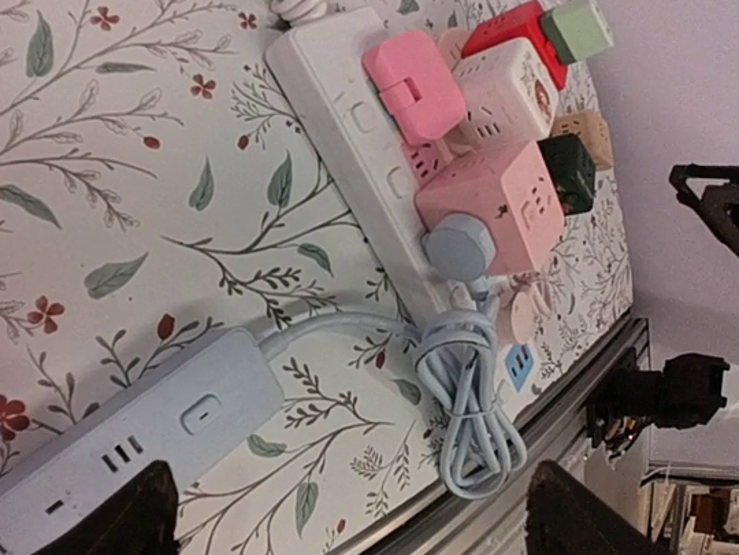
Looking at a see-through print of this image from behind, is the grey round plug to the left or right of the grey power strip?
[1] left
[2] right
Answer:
1
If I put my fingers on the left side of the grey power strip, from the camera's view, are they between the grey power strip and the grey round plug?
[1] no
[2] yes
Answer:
1
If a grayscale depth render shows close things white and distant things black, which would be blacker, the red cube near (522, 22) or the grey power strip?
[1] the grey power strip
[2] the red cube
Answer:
2
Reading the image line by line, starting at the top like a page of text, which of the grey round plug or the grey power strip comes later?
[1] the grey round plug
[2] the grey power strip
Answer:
2
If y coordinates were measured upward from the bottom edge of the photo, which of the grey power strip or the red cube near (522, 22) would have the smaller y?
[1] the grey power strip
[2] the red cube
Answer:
1
